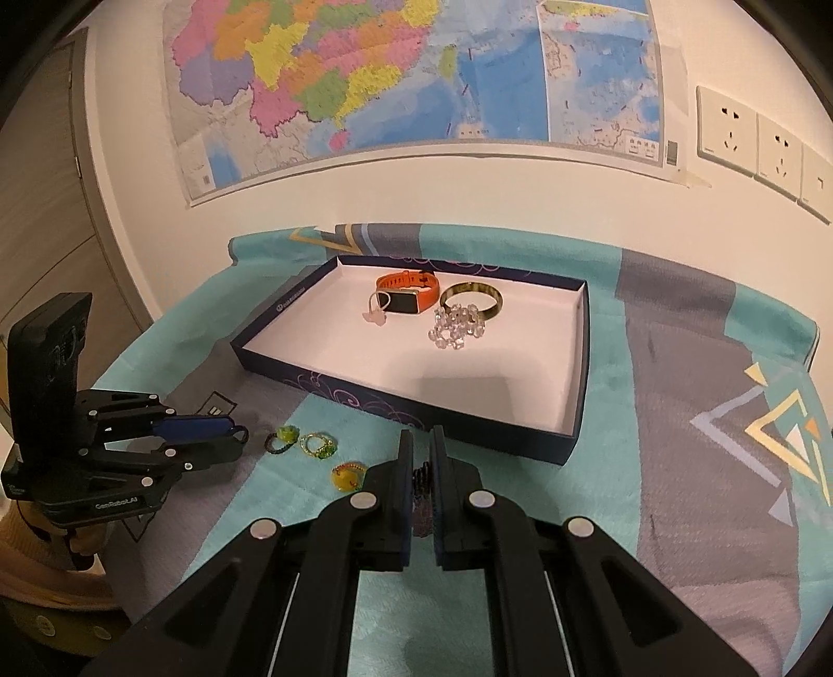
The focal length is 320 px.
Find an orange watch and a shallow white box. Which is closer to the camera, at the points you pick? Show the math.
Orange watch: pixel (397, 295), depth ≈ 30.4 cm
Shallow white box: pixel (510, 393), depth ≈ 22.6 cm
Comparison: 22.6 < 30.4
Closer to the camera: shallow white box
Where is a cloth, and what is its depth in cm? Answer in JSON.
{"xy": [660, 454], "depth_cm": 16.4}
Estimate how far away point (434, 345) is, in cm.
27.6
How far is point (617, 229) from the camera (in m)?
0.298
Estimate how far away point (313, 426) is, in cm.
22.6
